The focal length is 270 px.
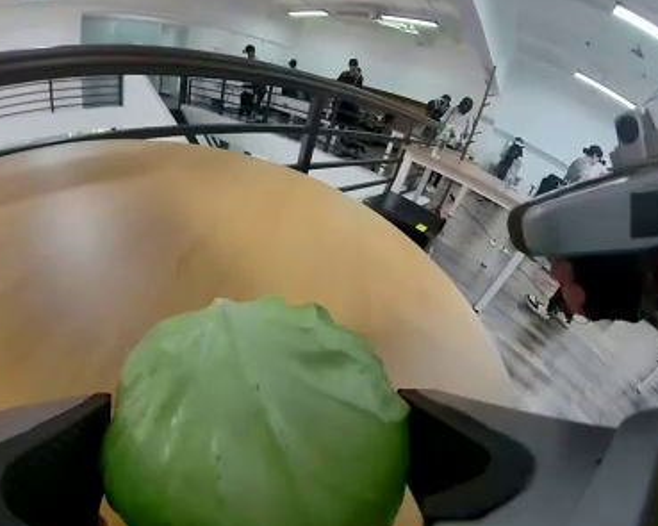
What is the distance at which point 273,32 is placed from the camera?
17.839ft

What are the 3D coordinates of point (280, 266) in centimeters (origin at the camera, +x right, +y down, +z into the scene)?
(-5.3, 0.4, 29.5)

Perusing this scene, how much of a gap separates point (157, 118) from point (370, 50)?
5.158 m

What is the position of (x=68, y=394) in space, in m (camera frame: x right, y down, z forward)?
(-0.160, 0.089, 0.109)

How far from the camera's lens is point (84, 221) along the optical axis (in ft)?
0.781

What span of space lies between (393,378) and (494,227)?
4212 mm

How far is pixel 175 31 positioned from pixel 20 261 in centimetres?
778.4

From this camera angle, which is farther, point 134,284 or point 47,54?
point 47,54

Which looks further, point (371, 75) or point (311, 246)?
point (371, 75)

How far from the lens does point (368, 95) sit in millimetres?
1375

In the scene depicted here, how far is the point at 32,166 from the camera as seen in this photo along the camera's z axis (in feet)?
0.983

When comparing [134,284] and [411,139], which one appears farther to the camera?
[411,139]

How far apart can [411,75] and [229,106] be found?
4330 mm

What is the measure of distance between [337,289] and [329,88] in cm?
113.2

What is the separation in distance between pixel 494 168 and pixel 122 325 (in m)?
7.187

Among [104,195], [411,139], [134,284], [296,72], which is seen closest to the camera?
[134,284]

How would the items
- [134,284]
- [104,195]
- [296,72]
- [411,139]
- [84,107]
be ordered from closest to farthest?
1. [134,284]
2. [104,195]
3. [296,72]
4. [411,139]
5. [84,107]

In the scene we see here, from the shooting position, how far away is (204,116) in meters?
5.038

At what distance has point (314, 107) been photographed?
1112 millimetres

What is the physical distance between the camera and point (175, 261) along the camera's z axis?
244 millimetres

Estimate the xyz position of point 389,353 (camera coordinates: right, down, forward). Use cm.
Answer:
(5.8, 8.3, 24.7)

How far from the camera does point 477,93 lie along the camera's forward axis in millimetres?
5309

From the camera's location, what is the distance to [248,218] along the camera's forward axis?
0.359 metres
